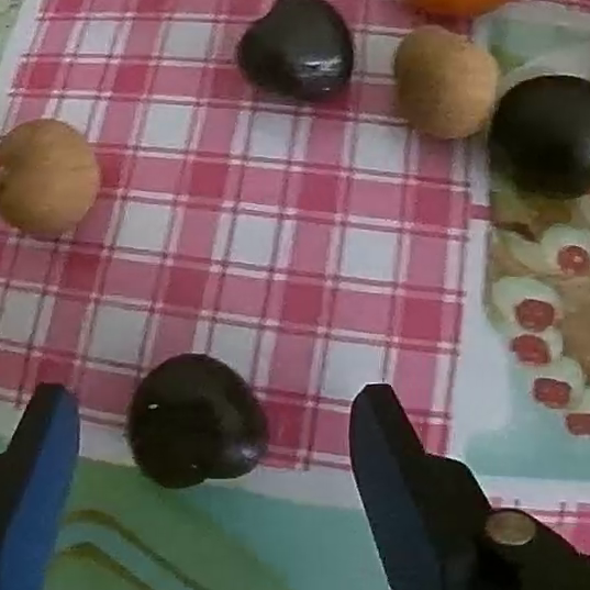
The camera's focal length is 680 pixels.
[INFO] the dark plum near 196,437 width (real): 27 mm
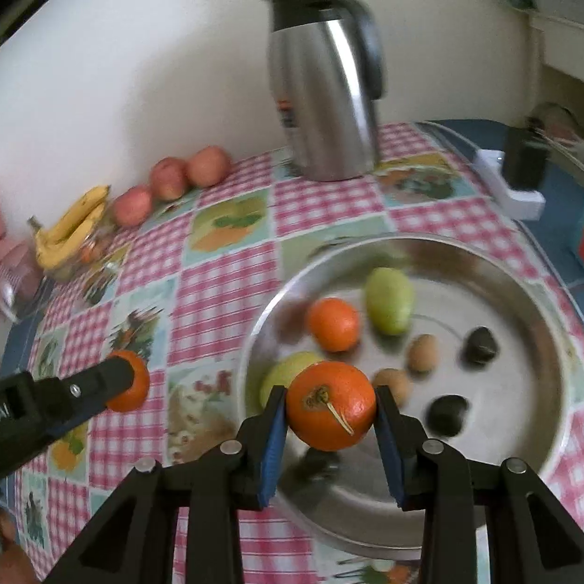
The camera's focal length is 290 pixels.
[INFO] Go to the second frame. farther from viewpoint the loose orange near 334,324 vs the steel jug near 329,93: the steel jug
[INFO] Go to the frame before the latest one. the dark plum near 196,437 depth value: 121 mm
